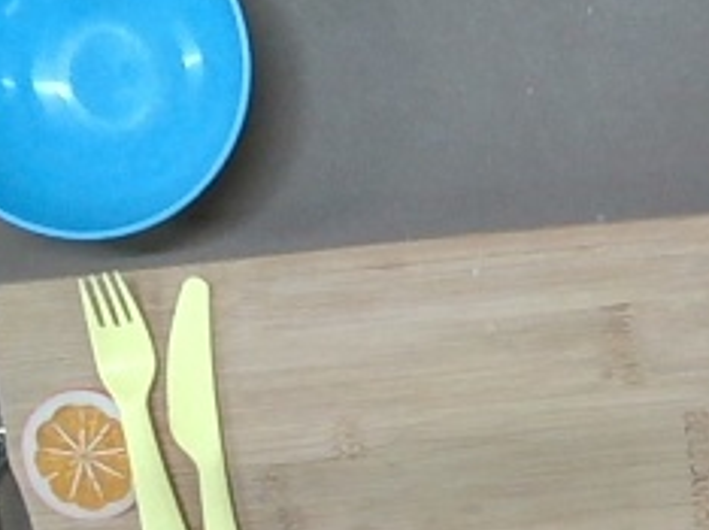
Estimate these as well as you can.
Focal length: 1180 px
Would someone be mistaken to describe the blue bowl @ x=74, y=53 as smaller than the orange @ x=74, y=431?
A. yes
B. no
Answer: A.
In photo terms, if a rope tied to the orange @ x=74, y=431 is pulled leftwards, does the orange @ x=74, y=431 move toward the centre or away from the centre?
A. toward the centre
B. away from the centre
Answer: B.
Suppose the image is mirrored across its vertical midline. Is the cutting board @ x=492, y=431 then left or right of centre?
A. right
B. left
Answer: B.
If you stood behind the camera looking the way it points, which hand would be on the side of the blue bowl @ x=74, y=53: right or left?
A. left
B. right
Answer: A.
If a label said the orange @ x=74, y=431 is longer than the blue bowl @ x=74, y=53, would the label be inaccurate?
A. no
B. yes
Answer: B.
